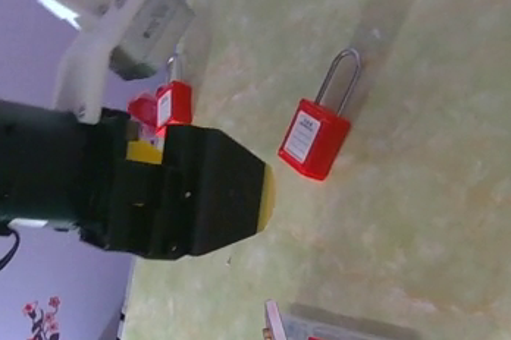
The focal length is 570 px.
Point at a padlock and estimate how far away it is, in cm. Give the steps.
Pixel: (317, 134)
Endpoints: (298, 170), (356, 50)
Apparent size = sqrt((356 - 298)^2 + (170 - 50)^2) = 133 px
Actual size: about 9.3 cm
Depth = focal length * actual size / apparent size = 570 * 9.3 / 133 = 39.9 cm
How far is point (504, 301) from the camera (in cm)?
28.6
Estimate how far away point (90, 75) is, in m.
0.256
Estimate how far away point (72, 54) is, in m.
0.267
